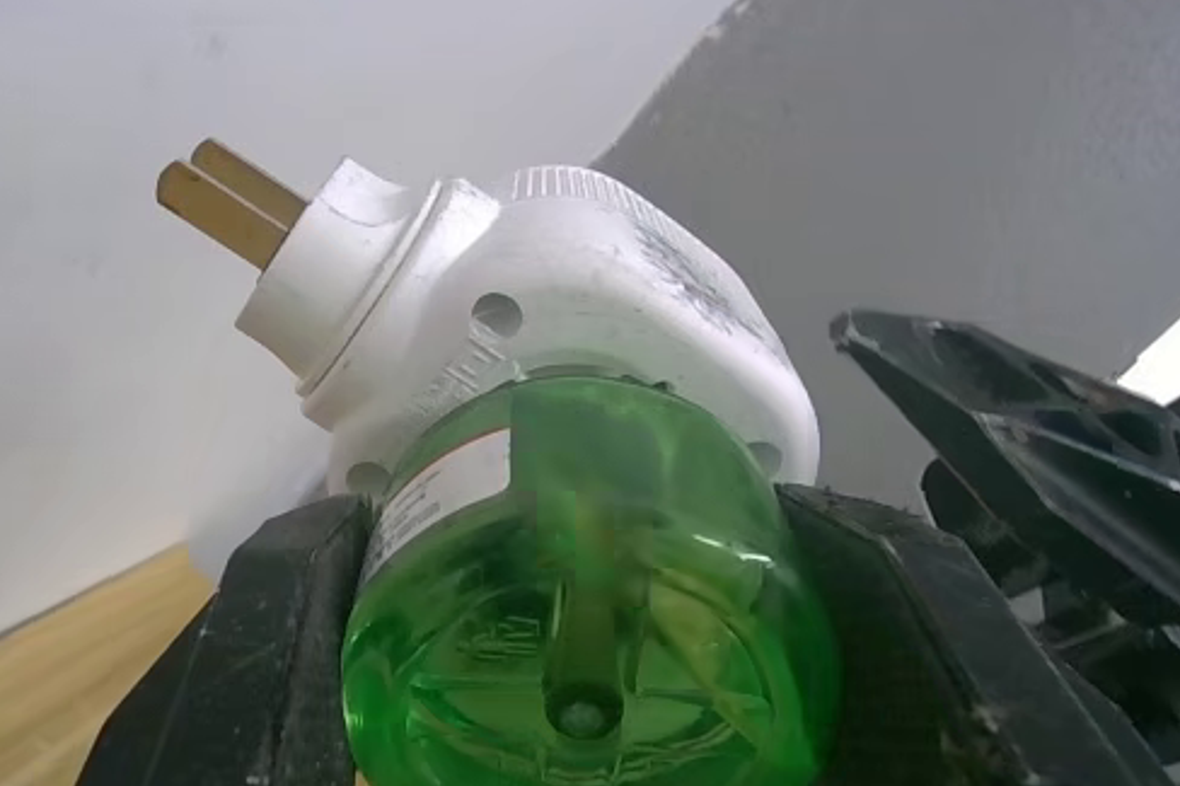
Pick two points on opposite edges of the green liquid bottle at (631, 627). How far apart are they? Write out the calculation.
Real size ≈ 3.9 cm
Opposite edges: (349, 627), (825, 627)
Apparent size = 825 - 349 = 476 px
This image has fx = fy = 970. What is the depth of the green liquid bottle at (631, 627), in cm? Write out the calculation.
Depth = focal length * real size / apparent size = 970 * 3.9 / 476 = 7.9 cm
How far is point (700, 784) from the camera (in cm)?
8.2
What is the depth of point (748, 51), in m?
0.576
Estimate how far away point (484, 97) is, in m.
0.394
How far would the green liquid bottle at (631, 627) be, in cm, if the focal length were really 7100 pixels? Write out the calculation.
Depth = focal length * real size / apparent size = 7100 * 3.9 / 476 = 58.2 cm
